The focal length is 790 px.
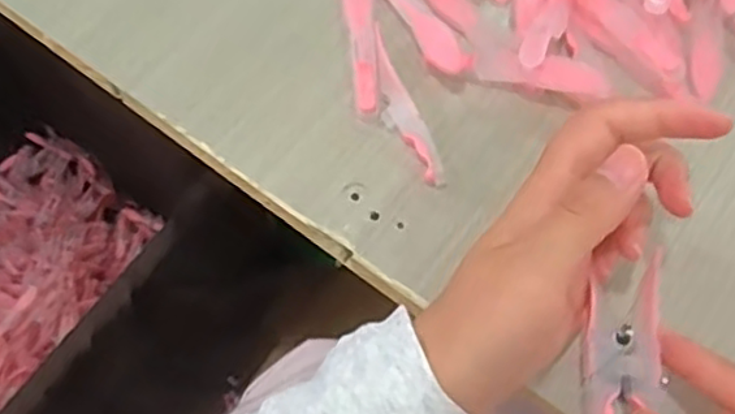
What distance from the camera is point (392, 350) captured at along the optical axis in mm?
254

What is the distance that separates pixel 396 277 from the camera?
1.015 feet

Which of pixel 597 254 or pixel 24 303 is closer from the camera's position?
pixel 597 254

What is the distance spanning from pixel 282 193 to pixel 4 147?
0.864 m

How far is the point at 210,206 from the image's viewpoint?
688 millimetres

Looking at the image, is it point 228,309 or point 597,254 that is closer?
point 597,254

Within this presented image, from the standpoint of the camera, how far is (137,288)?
0.667m

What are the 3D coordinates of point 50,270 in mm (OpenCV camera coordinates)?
(-373, 74, 934)

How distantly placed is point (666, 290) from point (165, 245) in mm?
470

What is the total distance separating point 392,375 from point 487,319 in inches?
1.45

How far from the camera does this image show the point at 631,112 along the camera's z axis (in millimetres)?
256

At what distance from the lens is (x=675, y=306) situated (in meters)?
0.305

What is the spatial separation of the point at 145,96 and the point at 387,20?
113mm

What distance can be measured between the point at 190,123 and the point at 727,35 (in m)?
0.242

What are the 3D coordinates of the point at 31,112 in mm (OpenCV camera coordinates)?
(-451, -127, 1062)

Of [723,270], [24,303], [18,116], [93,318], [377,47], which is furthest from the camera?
[18,116]

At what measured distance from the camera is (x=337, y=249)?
32.1cm

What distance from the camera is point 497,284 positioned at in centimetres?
23.5

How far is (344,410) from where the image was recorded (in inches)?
9.86

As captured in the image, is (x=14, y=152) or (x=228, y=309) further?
(x=14, y=152)

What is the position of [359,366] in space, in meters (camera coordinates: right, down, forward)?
(-0.003, 0.051, 0.256)

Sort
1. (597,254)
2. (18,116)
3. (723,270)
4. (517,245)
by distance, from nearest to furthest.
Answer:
(517,245) → (597,254) → (723,270) → (18,116)

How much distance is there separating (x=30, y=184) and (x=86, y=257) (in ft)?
0.596
